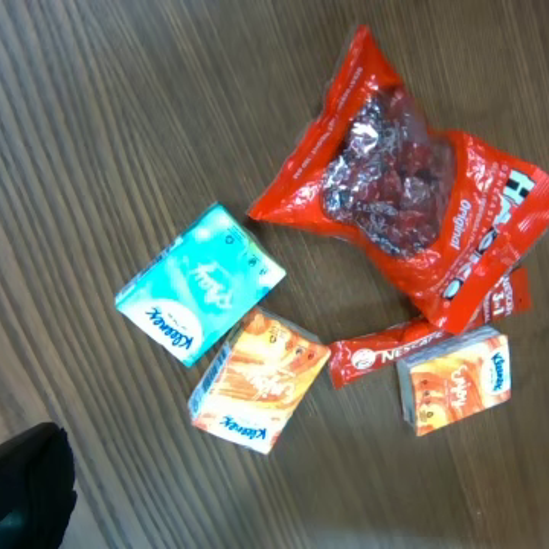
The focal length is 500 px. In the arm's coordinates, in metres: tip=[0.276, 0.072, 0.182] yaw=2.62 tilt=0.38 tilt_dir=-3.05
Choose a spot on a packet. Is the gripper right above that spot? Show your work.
Packet: at (272, 357)
Where the gripper would land: (213, 266)
Offset right in the picture: about 0.030 m
Offset up in the picture: about -0.054 m
Picture right, in the arm's axes = (cos(yaw), sin(yaw)) = (cos(2.62), sin(2.62)) = (-0.867, 0.498)
Picture up, in the arm's axes = (-sin(yaw), cos(yaw)) = (-0.498, -0.867)
Move = offset right * picture right + offset up * picture up = 0.030 * (-0.867, 0.498) + (-0.054) * (-0.498, -0.867) = (0.001, 0.062) m
Goal = tip + move = (0.276, 0.072) + (0.001, 0.062) = (0.277, 0.134) m
Distance to move = sqrt(0.001^2 + 0.062^2) = 0.062 m
Lined up (within 0.02 m)? 0.062 >= 0.02, so no
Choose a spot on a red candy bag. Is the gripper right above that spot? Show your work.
Red candy bag: at (394, 185)
Where the gripper would land: (213, 266)
Offset right in the picture: about 0.096 m
Offset up in the picture: about 0.040 m
Picture right, in the arm's axes = (cos(yaw), sin(yaw)) = (cos(2.62), sin(2.62)) = (-0.867, 0.498)
Picture up, in the arm's axes = (-sin(yaw), cos(yaw)) = (-0.498, -0.867)
Move = offset right * picture right + offset up * picture up = 0.096 * (-0.867, 0.498) + 0.040 * (-0.498, -0.867) = (-0.103, 0.013) m
Goal = tip + move = (0.276, 0.072) + (-0.103, 0.013) = (0.173, 0.085) m
Distance to move = sqrt((-0.103)^2 + 0.013^2) = 0.104 m
Lined up (within 0.02 m)? 0.104 >= 0.02, so no
